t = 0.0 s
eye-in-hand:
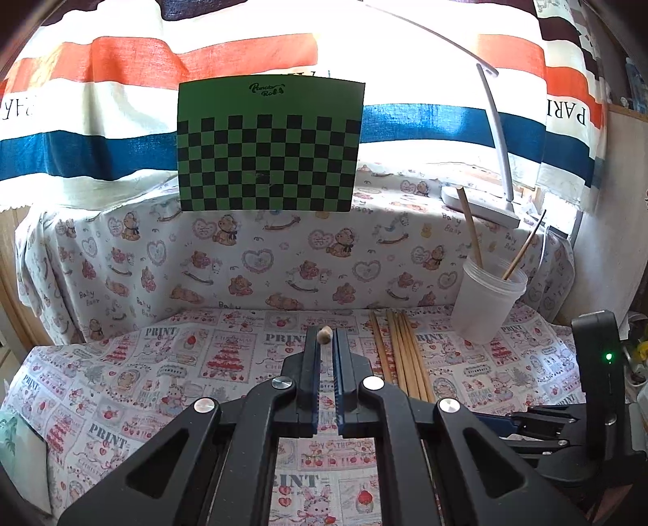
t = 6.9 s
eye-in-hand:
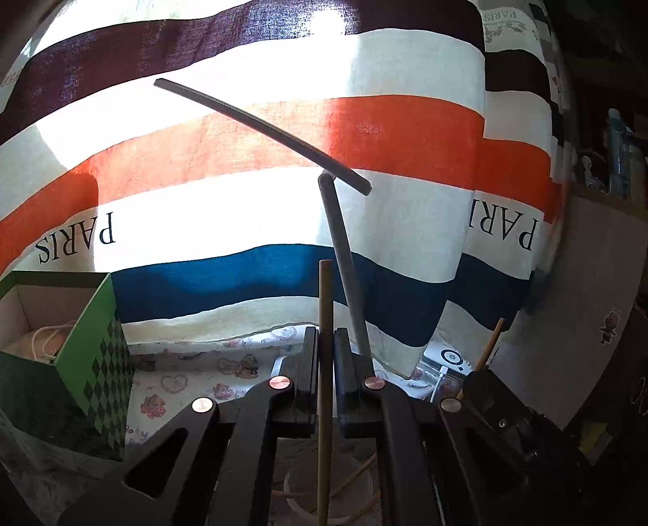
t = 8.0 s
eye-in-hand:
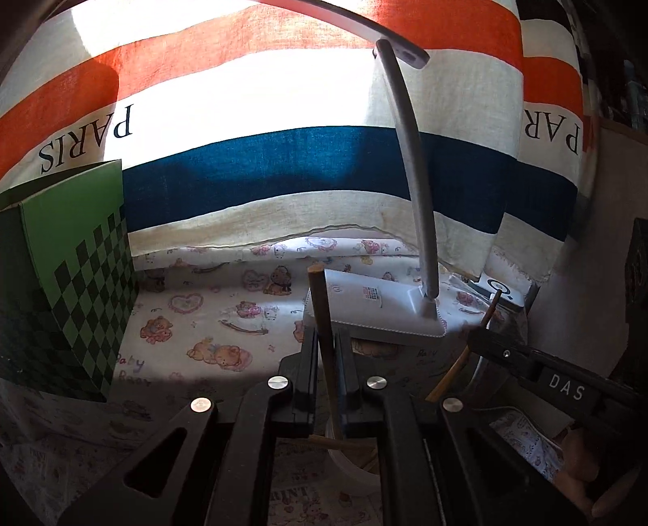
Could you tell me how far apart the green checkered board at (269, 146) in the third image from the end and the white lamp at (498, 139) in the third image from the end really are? roughly 32.4cm
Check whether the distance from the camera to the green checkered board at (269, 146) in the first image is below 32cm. yes
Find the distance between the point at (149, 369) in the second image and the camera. roughly 23.4cm
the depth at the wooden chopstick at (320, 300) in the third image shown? roughly 10.7cm
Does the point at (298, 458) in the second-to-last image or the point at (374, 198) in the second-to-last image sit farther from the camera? the point at (298, 458) in the second-to-last image
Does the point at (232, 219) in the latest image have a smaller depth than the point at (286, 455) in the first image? no
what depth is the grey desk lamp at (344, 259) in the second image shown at roughly 19.8cm
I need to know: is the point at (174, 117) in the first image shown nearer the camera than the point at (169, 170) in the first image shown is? yes
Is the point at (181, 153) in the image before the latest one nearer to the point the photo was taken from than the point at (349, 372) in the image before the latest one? no
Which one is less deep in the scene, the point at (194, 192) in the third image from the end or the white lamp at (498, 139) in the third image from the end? the point at (194, 192) in the third image from the end
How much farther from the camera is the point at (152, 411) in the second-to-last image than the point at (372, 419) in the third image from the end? 12.0cm
